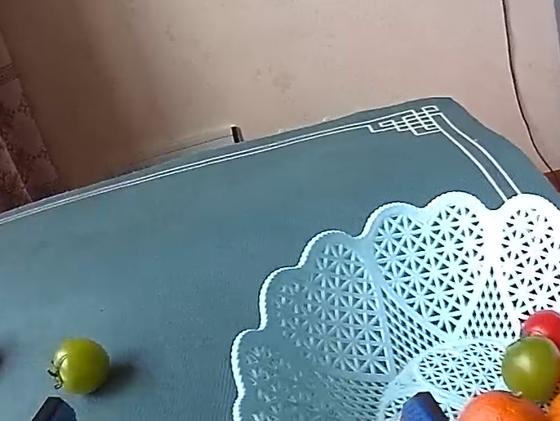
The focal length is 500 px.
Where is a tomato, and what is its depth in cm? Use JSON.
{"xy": [81, 364], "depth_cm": 28.7}
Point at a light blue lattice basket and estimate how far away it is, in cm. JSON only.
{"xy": [415, 292], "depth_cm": 25.8}
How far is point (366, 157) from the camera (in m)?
0.46
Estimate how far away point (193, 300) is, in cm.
35.2
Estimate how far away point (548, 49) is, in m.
1.31
